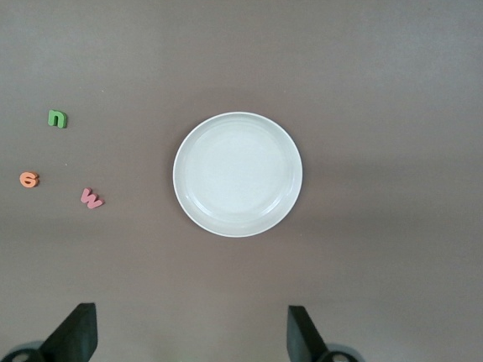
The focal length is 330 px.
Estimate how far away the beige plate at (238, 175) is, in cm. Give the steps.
Real size ~ 20.1 cm
Edge pixels: (172, 175), (302, 175)
Apparent size = 302 - 172 = 130 px
Distance = focal length * real size / apparent size = 330 * 20.1 / 130 = 51.0 cm
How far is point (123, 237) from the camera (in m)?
0.558
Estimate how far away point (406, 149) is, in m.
0.510
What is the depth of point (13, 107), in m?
0.495
